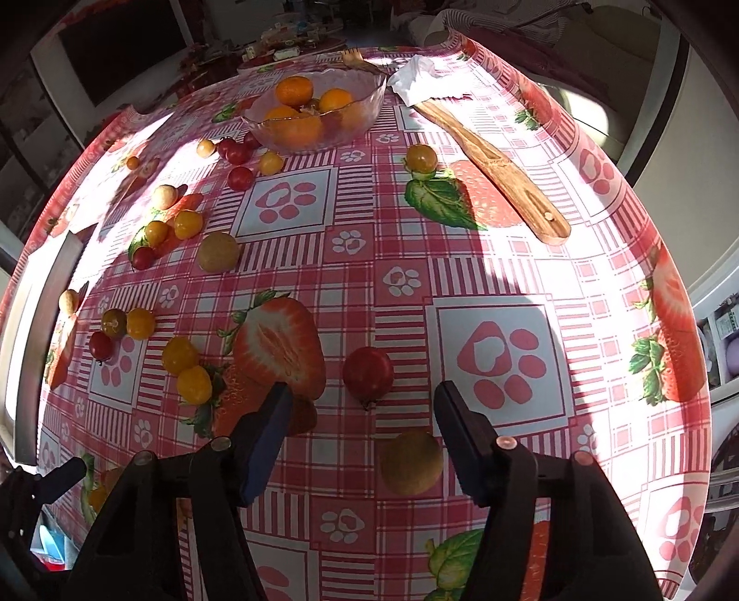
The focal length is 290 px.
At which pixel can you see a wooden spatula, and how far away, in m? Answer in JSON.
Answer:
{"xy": [494, 167], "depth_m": 0.171}

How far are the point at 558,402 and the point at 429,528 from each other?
8.6 cm

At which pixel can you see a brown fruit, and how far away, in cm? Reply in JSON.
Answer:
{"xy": [411, 463], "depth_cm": 9.5}

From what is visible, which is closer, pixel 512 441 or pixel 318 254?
pixel 512 441

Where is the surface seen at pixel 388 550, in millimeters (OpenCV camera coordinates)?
(12, 104, 94)

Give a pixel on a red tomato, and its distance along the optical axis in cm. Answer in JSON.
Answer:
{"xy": [368, 373], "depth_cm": 11.5}

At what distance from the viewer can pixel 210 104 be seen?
0.344 m

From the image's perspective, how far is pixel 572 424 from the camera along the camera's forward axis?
10.5cm

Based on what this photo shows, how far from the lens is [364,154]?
0.203 m

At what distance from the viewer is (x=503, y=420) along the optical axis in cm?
11.4

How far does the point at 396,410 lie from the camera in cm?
12.3

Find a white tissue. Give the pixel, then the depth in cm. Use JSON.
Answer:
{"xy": [418, 81], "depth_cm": 21.4}

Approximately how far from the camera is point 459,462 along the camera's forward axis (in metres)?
0.081

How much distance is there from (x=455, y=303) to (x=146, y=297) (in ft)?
0.699

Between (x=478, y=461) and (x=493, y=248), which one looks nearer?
(x=478, y=461)

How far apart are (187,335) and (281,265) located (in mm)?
74

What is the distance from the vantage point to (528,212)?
0.152 metres

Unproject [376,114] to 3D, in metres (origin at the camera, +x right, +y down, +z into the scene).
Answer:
(0.011, -0.163, 0.190)

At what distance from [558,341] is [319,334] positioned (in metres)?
0.127

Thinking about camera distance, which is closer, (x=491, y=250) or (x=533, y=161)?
(x=491, y=250)

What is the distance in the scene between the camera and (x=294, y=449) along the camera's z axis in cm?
11.8
